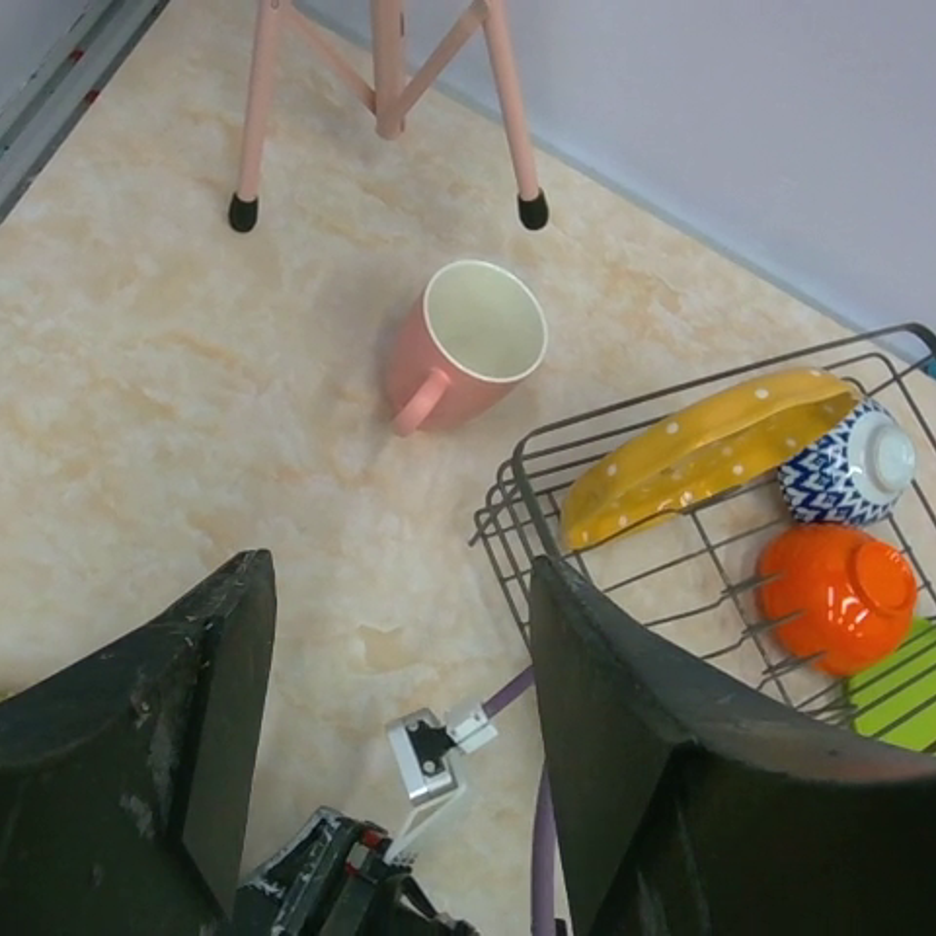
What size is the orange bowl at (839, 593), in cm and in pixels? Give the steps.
Actual size ≈ 9.5 cm
Edge pixels: (803, 656), (865, 532)
Size in the image = √((865 − 803)² + (656 − 532)²) = 139 px
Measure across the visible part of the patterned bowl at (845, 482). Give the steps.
Actual size ≈ 9.9 cm
Edge pixels: (798, 519), (906, 433)
Size in the image = √((906 − 798)² + (519 − 433)²) = 138 px
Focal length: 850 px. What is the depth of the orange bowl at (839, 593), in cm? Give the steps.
Distance = focal length × actual size ÷ size in the image = 850 × 9.5 ÷ 139 = 58.1 cm
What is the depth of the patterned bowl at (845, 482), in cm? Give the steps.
Distance = focal length × actual size ÷ size in the image = 850 × 9.9 ÷ 138 = 61.0 cm
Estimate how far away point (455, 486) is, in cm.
57.3
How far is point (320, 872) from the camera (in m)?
0.34
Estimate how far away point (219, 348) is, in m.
0.55
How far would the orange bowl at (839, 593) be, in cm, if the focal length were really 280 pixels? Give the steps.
Distance = focal length × actual size ÷ size in the image = 280 × 9.5 ÷ 139 = 19.1 cm
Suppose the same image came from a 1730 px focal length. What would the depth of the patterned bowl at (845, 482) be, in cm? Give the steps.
Distance = focal length × actual size ÷ size in the image = 1730 × 9.9 ÷ 138 = 124.1 cm
